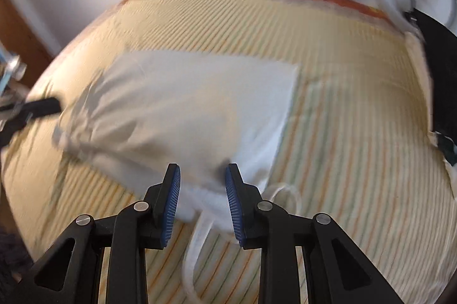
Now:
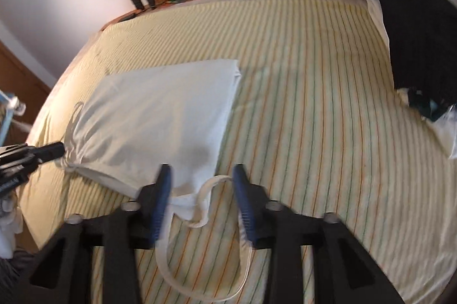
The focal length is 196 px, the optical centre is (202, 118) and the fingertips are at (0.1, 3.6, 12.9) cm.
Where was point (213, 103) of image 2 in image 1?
[269, 107]
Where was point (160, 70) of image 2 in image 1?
[198, 57]
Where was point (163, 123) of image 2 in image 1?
[203, 118]
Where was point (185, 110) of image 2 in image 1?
[232, 109]
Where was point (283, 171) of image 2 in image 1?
[333, 193]
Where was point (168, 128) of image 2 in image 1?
[209, 125]
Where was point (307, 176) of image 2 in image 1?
[352, 200]
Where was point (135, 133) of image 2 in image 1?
[166, 123]
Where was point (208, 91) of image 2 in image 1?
[263, 93]
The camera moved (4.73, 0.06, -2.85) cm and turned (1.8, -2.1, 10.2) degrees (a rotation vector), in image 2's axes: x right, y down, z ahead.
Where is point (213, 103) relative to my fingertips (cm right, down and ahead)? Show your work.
In image 1: (269, 107)
Lens distortion: small
Without the rotation = (269, 107) rotated by (-1.8, 2.1, -10.2) degrees = (274, 101)
Parallax in x = 274 − 213 = 61 px
Pixels from centre = 274 − 202 = 72 px
Depth = (focal length × move right − pixels from centre × move ahead) ÷ parallax = (196 × 4.73 − 72 × (-2.85)) ÷ 61 = (927.08 − (-205.2)) ÷ 61 = 1132.28 ÷ 61 = 18.6 cm
Right of the camera = (x − centre x) × depth ÷ focal length = (213 − 202) × 18.6 ÷ 196 = 1.0 cm
Down from the camera = (y − centre y) × depth ÷ focal length = (103 − 118) × 18.6 ÷ 196 = -1.4 cm
Offset = (right, down, depth) − fingertips = (1.0, -1.4, 18.6) − (0.1, 3.6, 12.9) = (0.9, -5.0, 5.7) cm
Between the fingers? no
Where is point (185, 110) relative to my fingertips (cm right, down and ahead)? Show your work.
In image 1: (232, 109)
Lens distortion: small
Without the rotation = (232, 109) rotated by (-1.8, 2.1, -10.2) degrees = (238, 109)
Parallax in x = 238 − 185 = 53 px
Pixels from centre = 238 − 202 = 36 px
Depth = (focal length × move right − pixels from centre × move ahead) ÷ parallax = (196 × 4.73 − 36 × (-2.85)) ÷ 53 = (927.08 − (-102.6)) ÷ 53 = 1029.68 ÷ 53 = 19.4 cm
Right of the camera = (x − centre x) × depth ÷ focal length = (185 − 202) × 19.4 ÷ 196 = -1.7 cm
Down from the camera = (y − centre y) × depth ÷ focal length = (110 − 118) × 19.4 ÷ 196 = -0.8 cm
Offset = (right, down, depth) − fingertips = (-1.7, -0.8, 19.4) − (0.1, 3.6, 12.9) = (-1.8, -4.4, 6.5) cm
Between the fingers? no
